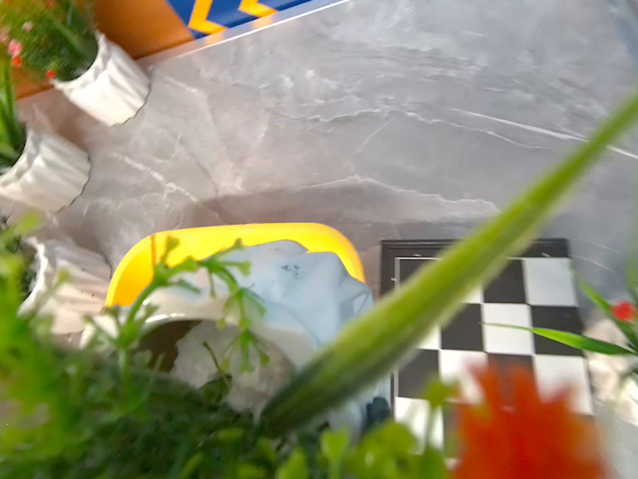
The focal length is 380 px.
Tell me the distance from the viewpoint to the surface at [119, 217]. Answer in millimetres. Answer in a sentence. Measured from the camera, the surface at [119, 217] is 509 millimetres away.
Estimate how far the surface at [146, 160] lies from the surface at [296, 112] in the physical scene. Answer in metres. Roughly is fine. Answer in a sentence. Measured point to point, the surface at [296, 112] and the surface at [146, 160] are 0.21 metres apart.
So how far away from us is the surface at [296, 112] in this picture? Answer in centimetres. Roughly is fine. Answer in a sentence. Seen from the camera, the surface at [296, 112] lies at a depth of 47 centimetres.
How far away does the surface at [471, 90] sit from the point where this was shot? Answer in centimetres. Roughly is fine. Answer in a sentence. The estimated depth of the surface at [471, 90] from the camera is 41 centimetres.
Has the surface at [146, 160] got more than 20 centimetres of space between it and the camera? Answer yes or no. Yes.
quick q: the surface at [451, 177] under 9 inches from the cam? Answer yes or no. No.
